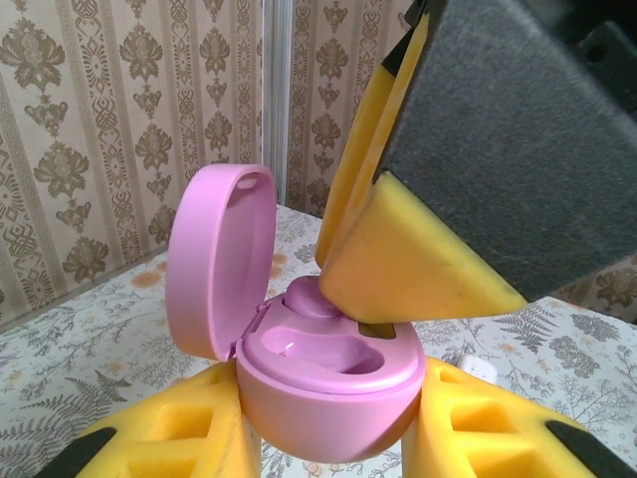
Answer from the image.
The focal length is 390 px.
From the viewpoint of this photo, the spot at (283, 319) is 9.1 cm away.
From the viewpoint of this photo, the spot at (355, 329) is 8.8 cm away.
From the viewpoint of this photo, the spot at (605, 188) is 6.0 cm away.
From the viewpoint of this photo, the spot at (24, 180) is 46.5 cm away.
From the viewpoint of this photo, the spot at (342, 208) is 11.5 cm away.
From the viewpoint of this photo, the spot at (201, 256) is 6.1 cm away.
